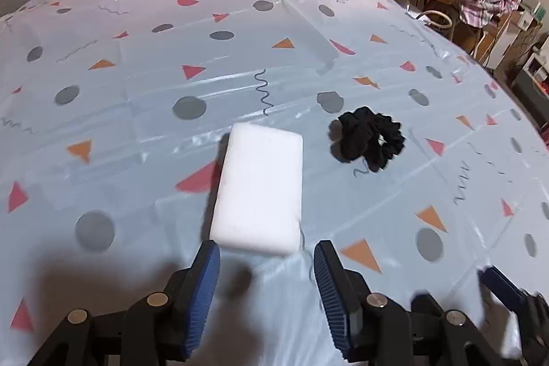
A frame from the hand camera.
### Is the white foam block more than 0.02 m in width?
Yep

### between the white foam block and the black scrunchie which is further from camera
The black scrunchie

